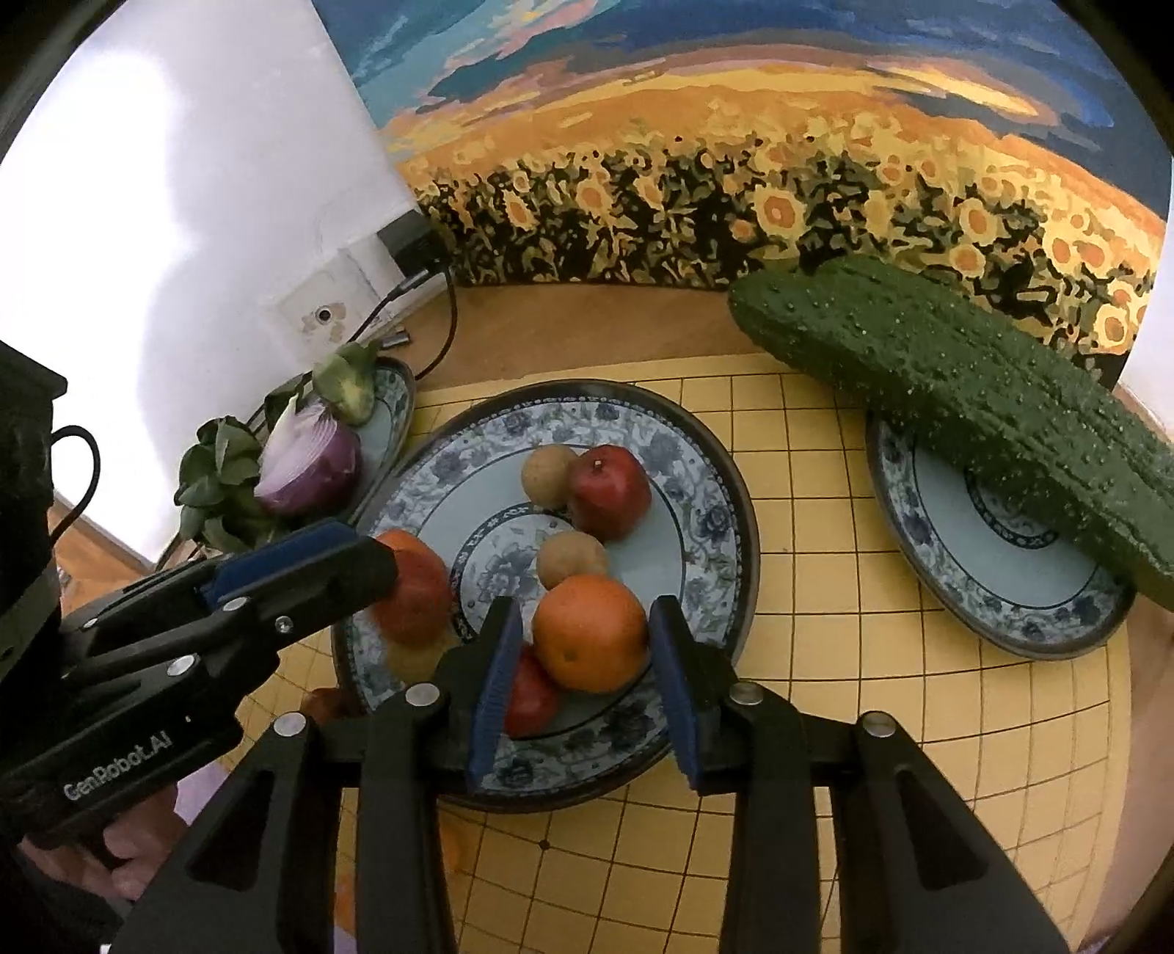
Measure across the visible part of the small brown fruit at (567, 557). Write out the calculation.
True size ≈ 2.3 cm
Edge pixels: (536, 566), (604, 548)
Size in the image = √((604 − 536)² + (566 − 548)²) = 70 px
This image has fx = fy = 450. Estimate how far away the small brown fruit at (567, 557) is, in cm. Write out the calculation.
Distance from the camera = focal length × true size / size in the image = 450 × 2.3 / 70 = 14.8 cm
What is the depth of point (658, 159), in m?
0.190
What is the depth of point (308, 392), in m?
0.254
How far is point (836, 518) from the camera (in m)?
0.148
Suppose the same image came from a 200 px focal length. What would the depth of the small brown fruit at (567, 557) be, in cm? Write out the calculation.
Distance from the camera = focal length × true size / size in the image = 200 × 2.3 / 70 = 6.6 cm
